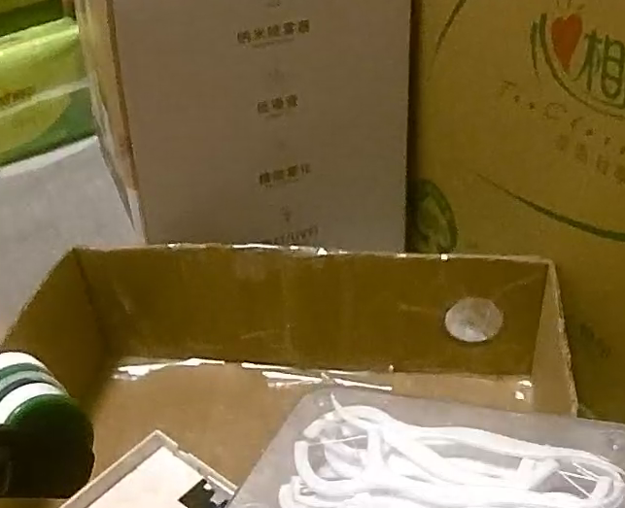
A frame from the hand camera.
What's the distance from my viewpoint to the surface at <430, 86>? 32.6 centimeters
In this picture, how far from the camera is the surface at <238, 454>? 29.5 centimeters
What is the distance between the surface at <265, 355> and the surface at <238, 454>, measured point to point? 5.3 centimeters
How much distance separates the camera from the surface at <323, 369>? 33.0 centimeters
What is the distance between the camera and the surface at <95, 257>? 31.6 centimeters
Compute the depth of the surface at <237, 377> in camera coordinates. 33.2 centimeters
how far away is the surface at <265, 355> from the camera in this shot 33.1 centimeters
